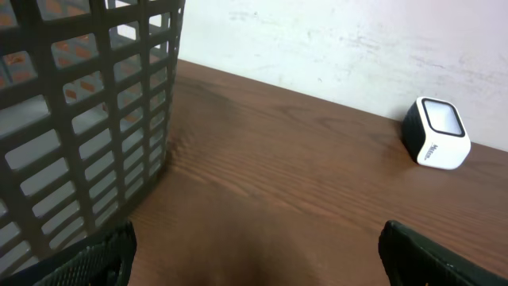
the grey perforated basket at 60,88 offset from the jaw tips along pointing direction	6 centimeters
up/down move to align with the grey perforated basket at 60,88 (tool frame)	up: 4 centimeters
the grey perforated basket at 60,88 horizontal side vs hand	left
